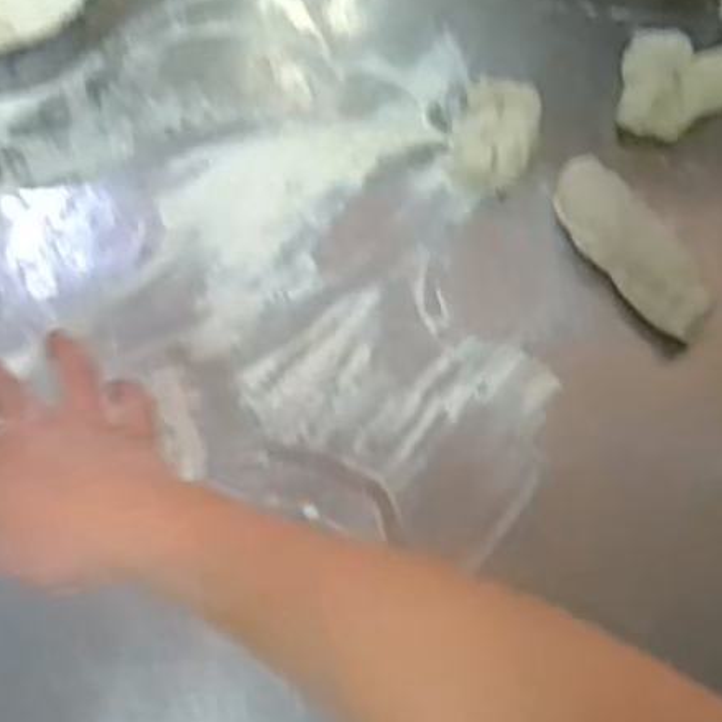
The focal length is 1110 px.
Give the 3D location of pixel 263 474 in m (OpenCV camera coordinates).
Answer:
(-0.059, 0.069, 0.673)

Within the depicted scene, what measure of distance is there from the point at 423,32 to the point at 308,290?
0.251m

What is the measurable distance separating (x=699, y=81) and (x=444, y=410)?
30.4 centimetres

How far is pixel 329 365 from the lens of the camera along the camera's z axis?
0.704 m

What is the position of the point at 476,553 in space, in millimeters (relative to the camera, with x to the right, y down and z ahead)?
(69, 116, 677)

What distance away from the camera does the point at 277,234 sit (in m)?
0.741

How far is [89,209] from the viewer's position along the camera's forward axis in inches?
29.12

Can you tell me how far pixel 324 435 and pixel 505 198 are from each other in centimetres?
21.4

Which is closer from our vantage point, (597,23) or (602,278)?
(602,278)

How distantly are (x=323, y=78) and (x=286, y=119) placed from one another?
4.9cm

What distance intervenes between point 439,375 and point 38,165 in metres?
0.314

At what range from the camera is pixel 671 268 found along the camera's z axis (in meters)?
0.723

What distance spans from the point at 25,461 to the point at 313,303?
293 millimetres

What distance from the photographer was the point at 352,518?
2.175 ft

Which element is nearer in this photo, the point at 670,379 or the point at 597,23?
the point at 670,379

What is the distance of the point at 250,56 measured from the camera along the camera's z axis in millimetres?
823

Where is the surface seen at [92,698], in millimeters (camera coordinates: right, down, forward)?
(-153, 192, 633)

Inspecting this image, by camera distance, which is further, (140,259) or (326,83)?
(326,83)

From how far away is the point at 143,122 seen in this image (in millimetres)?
778

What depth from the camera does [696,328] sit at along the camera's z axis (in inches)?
28.41

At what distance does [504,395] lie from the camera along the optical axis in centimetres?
70.3
